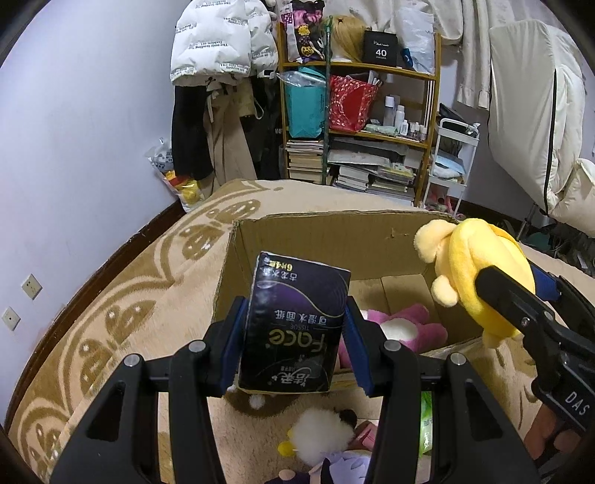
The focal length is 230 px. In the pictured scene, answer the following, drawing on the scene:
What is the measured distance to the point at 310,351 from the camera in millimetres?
97

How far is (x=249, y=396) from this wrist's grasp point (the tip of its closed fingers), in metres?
0.144

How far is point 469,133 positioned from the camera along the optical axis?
66.5 cm

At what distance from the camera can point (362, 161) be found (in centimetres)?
100.1

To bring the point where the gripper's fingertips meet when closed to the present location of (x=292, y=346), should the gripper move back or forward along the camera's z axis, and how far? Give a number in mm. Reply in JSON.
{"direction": "back", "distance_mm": 35}

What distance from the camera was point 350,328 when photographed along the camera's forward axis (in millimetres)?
94

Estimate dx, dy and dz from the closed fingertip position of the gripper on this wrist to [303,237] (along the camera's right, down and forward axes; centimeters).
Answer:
(1.0, -4.1, 10.5)

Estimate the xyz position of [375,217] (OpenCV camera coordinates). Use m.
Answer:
(0.083, -0.025, 0.222)

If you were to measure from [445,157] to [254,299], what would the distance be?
1.137 metres

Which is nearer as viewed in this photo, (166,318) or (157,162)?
(166,318)

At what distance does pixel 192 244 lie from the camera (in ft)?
1.263

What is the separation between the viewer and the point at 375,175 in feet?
3.365

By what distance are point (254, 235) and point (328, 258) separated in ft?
0.288

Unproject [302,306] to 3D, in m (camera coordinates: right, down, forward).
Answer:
(0.003, 0.028, 0.098)

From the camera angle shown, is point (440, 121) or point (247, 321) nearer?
point (247, 321)

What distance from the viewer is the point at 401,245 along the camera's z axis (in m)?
0.249

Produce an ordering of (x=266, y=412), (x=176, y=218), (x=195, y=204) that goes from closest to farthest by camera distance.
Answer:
(x=266, y=412), (x=195, y=204), (x=176, y=218)

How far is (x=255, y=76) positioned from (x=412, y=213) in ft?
3.209

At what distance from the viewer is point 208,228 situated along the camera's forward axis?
0.417 metres

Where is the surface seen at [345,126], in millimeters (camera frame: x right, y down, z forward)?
(226, -512, 899)

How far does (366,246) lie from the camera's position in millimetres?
248

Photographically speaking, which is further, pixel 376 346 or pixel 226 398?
pixel 226 398

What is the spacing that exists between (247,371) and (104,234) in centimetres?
113.8

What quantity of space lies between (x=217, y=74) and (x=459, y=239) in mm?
836

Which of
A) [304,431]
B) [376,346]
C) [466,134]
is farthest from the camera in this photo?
[466,134]

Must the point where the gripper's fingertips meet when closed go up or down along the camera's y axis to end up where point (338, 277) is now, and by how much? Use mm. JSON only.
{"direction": "up", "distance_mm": 19}

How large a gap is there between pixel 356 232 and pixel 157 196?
1.169 m
